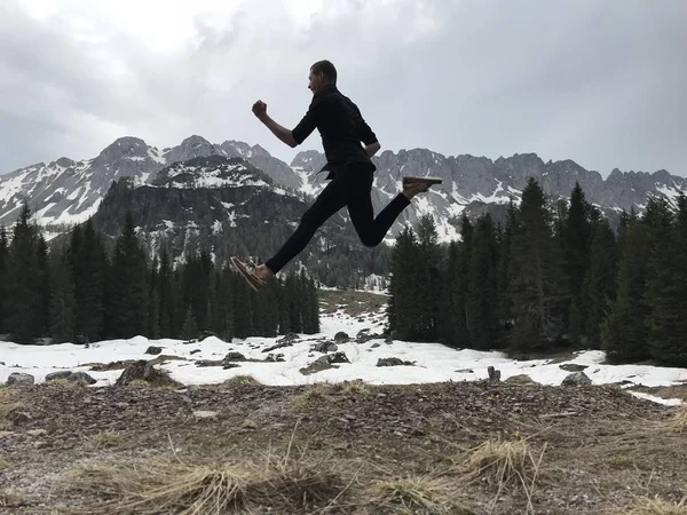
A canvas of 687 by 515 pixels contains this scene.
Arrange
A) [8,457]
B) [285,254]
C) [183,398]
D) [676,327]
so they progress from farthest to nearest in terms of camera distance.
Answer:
[676,327] > [183,398] > [285,254] > [8,457]

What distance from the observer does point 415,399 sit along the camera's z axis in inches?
189

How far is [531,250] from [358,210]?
33788mm

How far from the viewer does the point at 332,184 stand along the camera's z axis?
384 cm

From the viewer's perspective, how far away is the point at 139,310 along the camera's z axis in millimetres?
47250

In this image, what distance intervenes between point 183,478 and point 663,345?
82.7 ft

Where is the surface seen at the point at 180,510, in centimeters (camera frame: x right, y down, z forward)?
(-78, 121, 228)

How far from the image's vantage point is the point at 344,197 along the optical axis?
3857 millimetres

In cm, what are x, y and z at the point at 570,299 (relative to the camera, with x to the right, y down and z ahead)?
(1716, 316, 3619)

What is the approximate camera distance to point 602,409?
4.71 m

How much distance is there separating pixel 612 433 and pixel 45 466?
403cm

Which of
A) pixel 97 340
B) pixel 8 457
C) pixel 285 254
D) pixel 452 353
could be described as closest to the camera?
pixel 8 457

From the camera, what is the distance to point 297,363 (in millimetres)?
21422

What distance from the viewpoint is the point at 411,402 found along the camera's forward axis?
470 centimetres

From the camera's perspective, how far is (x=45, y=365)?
2109 centimetres

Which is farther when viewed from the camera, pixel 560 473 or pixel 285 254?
pixel 285 254

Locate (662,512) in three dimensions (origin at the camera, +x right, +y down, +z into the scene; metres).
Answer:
(1.38, 1.10, 2.07)

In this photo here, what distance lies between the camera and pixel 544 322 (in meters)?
33.7

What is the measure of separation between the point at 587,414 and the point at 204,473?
142 inches

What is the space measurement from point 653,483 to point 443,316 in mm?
43308

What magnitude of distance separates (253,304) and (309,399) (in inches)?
2721

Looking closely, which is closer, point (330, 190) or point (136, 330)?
point (330, 190)

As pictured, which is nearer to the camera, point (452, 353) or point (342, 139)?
point (342, 139)
